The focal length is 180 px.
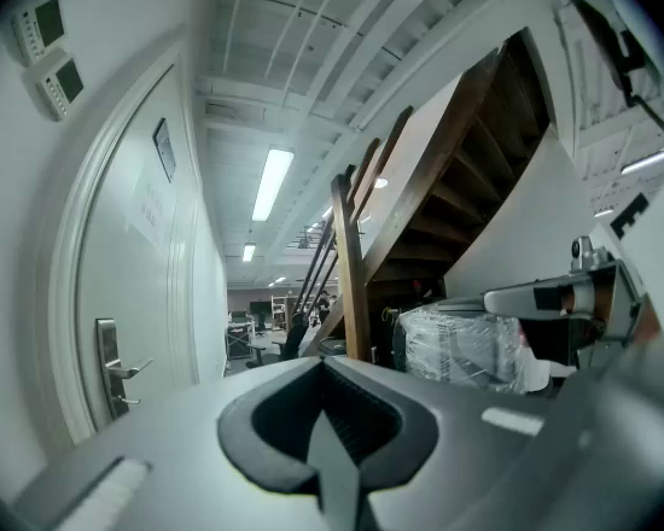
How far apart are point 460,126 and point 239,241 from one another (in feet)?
10.602

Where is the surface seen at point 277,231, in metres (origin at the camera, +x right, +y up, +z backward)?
(-0.910, 0.578, -2.938)

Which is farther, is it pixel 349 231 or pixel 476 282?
pixel 476 282

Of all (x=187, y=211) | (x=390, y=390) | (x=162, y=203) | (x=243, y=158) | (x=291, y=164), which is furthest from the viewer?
(x=291, y=164)

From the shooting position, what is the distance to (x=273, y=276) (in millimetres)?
3883

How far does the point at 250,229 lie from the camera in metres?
2.761

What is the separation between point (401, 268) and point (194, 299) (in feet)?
5.617

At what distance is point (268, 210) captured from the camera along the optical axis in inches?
69.35

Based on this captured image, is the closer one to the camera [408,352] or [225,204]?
[408,352]

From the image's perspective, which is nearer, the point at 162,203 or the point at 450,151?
the point at 162,203

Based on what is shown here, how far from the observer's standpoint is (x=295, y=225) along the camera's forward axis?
2.390 m

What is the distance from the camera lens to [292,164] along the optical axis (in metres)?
1.594

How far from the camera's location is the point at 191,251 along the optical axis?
40.61 inches

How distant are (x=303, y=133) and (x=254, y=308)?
3544 mm

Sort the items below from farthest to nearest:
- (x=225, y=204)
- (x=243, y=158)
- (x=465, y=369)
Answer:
(x=225, y=204), (x=243, y=158), (x=465, y=369)

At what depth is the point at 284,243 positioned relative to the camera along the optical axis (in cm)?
295.9

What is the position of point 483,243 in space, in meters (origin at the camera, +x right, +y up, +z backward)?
(1.505, 0.230, -1.539)

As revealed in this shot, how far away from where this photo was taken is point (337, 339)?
5.755 feet

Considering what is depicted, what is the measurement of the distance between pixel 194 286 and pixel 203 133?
114.3 centimetres

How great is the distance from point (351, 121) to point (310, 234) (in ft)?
8.926

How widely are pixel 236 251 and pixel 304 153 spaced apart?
2303mm

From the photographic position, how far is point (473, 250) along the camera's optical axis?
1631mm

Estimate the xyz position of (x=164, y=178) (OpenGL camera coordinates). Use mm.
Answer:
(-707, 384, -567)
